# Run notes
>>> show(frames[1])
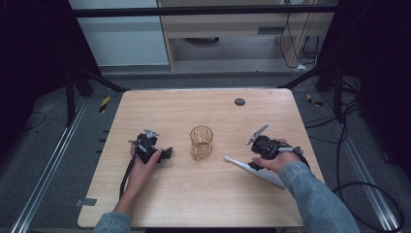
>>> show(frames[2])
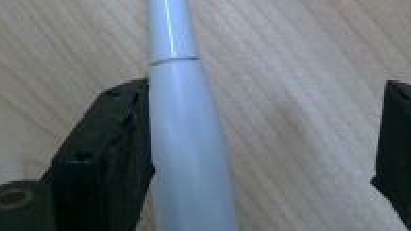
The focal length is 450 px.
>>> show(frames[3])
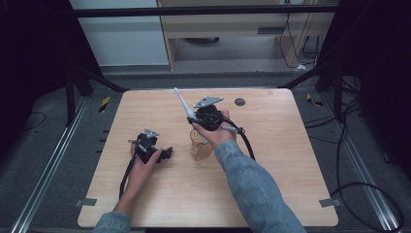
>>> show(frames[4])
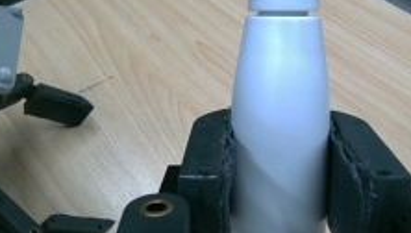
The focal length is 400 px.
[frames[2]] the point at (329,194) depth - 15.4 centimeters
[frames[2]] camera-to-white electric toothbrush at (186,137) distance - 11.8 centimeters
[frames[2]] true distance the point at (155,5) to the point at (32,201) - 8.7 centimeters
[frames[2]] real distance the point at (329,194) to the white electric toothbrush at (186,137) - 6.3 centimeters
